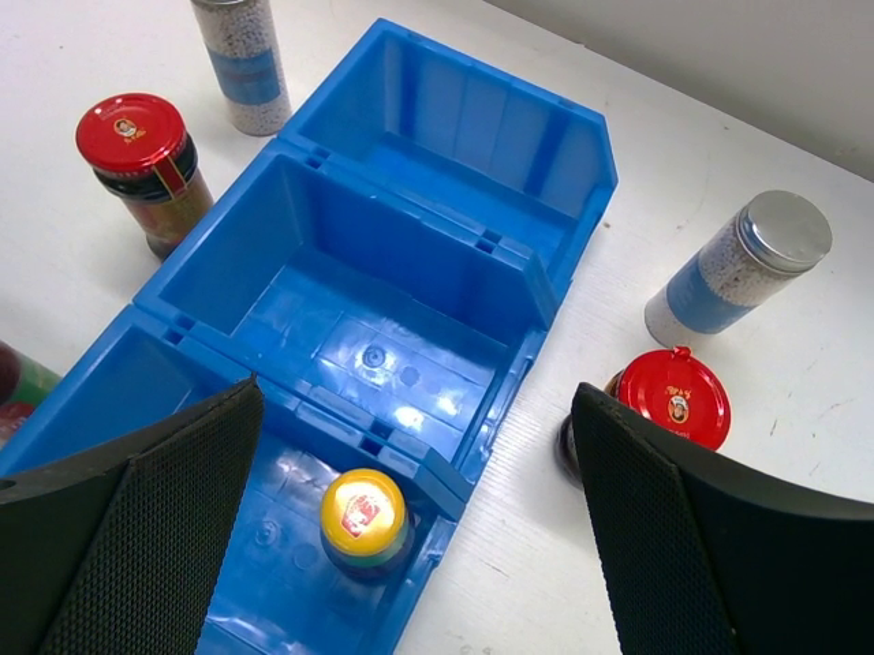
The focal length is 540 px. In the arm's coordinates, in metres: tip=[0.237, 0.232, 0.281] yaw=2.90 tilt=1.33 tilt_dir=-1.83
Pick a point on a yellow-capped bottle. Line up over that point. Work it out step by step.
Yellow-capped bottle: pixel (365, 517)
Spot straight below the gripper: (403, 494)
Offset right in the picture ≈ -0.016 m
Offset up in the picture ≈ -0.024 m
Picture right, in the arm's axes = (cos(yaw), sin(yaw)) = (cos(2.90), sin(2.90)) = (-0.971, 0.239)
Picture up, in the arm's axes = (-sin(yaw), cos(yaw)) = (-0.239, -0.971)
Move = offset right × picture right + offset up × picture up = -0.016 × (-0.971, 0.239) + (-0.024) × (-0.239, -0.971) = (0.021, 0.019) m
New position = tip + move = (0.237, 0.232) + (0.021, 0.019) = (0.258, 0.251) m
Length of the move = √(0.021² + 0.019²) = 0.028 m
Lined up to begin with (within 0.02 m)? 0.028 ≥ 0.02, so no
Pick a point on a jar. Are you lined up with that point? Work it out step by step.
Jar: pixel (134, 142)
Spot straight below the gripper: (403, 494)
Offset right in the picture ≈ -0.180 m
Offset up in the picture ≈ 0.206 m
Picture right, in the arm's axes = (cos(yaw), sin(yaw)) = (cos(2.90), sin(2.90)) = (-0.971, 0.239)
Picture up, in the arm's axes = (-sin(yaw), cos(yaw)) = (-0.239, -0.971)
Move = offset right × picture right + offset up × picture up = -0.180 × (-0.971, 0.239) + 0.206 × (-0.239, -0.971) = (0.126, -0.243) m
New position = tip + move = (0.237, 0.232) + (0.126, -0.243) = (0.363, -0.011) m
Length of the move = √(0.126² + (-0.243)²) = 0.274 m
Lined up (within 0.02 m)? 0.274 ≥ 0.02, so no
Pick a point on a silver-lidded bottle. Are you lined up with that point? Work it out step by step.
Silver-lidded bottle: pixel (238, 30)
Spot straight below the gripper: (403, 494)
Offset right in the picture ≈ -0.142 m
Offset up in the picture ≈ 0.342 m
Picture right, in the arm's axes = (cos(yaw), sin(yaw)) = (cos(2.90), sin(2.90)) = (-0.971, 0.239)
Picture up, in the arm's axes = (-sin(yaw), cos(yaw)) = (-0.239, -0.971)
Move = offset right × picture right + offset up × picture up = -0.142 × (-0.971, 0.239) + 0.342 × (-0.239, -0.971) = (0.056, -0.366) m
New position = tip + move = (0.237, 0.232) + (0.056, -0.366) = (0.293, -0.134) m
Length of the move = √(0.056² + (-0.366)²) = 0.370 m
Lined up (within 0.02 m)? 0.370 ≥ 0.02, so no
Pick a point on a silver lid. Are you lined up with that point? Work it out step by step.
Silver lid: pixel (784, 231)
Spot straight below the gripper: (403, 494)
Offset right in the picture ≈ 0.237 m
Offset up in the picture ≈ 0.158 m
Picture right, in the arm's axes = (cos(yaw), sin(yaw)) = (cos(2.90), sin(2.90)) = (-0.971, 0.239)
Picture up, in the arm's axes = (-sin(yaw), cos(yaw)) = (-0.239, -0.971)
Move = offset right × picture right + offset up × picture up = 0.237 × (-0.971, 0.239) + 0.158 × (-0.239, -0.971) = (-0.268, -0.097) m
New position = tip + move = (0.237, 0.232) + (-0.268, -0.097) = (-0.031, 0.135) m
Length of the move = √((-0.268)² + (-0.097)²) = 0.285 m
Lined up (within 0.02 m)? 0.285 ≥ 0.02, so no
